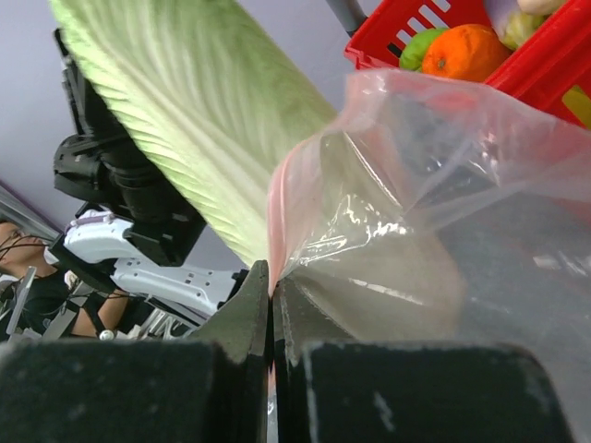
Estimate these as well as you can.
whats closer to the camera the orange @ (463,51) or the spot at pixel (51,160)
the orange @ (463,51)

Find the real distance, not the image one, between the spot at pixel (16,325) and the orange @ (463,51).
about 732 millimeters

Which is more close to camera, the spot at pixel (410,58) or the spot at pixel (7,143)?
the spot at pixel (410,58)

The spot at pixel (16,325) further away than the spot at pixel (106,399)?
yes

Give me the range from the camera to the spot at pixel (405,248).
about 149 millimeters

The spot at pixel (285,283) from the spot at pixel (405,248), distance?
about 54 millimeters

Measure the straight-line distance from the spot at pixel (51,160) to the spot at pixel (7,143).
about 80 millimeters

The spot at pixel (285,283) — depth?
about 118 millimeters

